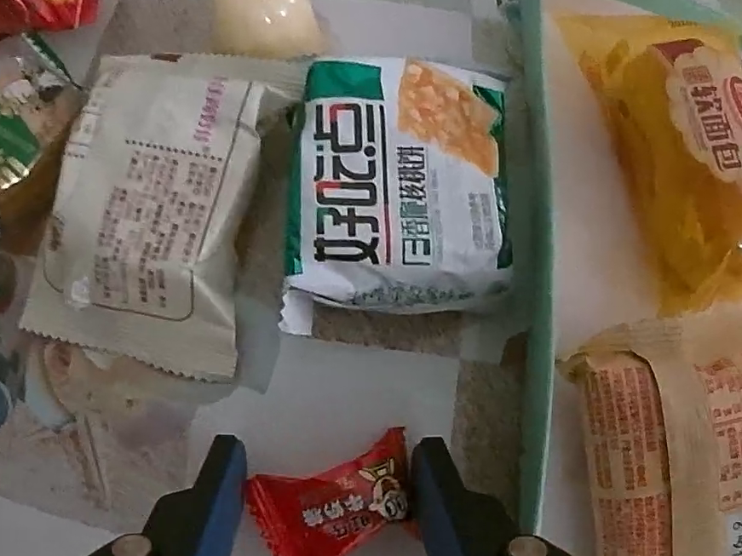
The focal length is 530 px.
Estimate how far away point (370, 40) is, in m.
0.16
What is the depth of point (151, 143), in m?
0.12
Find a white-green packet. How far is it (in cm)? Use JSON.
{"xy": [399, 187], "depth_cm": 11.7}
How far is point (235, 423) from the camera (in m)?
0.13
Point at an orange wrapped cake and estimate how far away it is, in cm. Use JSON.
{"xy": [681, 461], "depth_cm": 9.1}
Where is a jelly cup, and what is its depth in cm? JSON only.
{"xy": [267, 9], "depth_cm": 12.1}
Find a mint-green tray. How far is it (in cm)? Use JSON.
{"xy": [535, 221], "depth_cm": 11.8}
